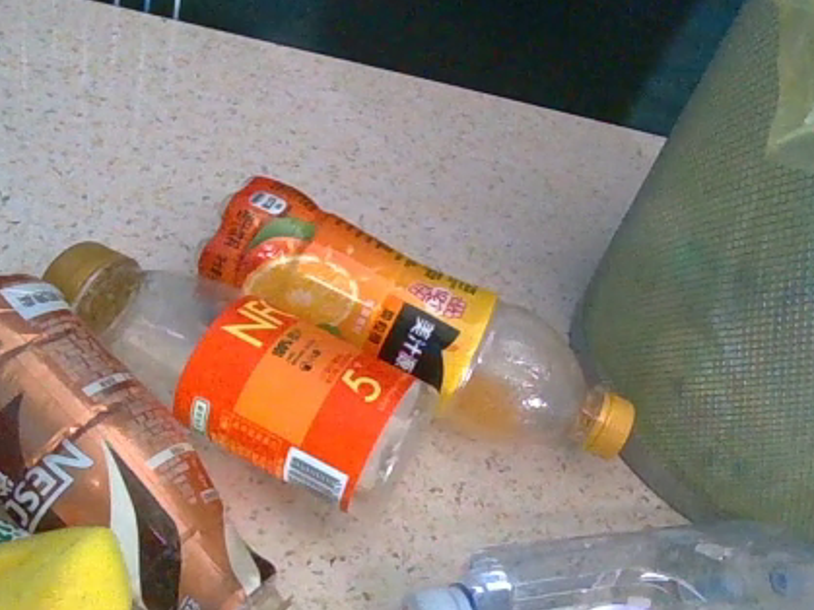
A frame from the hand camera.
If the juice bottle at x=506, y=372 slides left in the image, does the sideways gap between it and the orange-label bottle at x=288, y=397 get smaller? yes
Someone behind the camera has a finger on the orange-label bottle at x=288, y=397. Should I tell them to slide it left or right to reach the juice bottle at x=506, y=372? right
